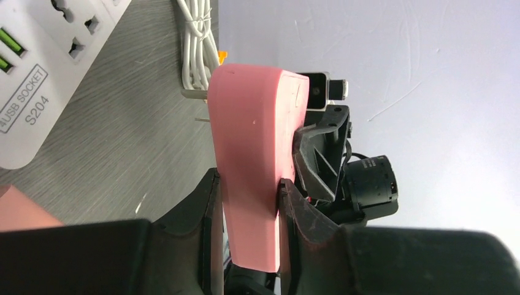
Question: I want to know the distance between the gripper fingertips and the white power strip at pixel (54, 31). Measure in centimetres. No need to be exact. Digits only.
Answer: 12

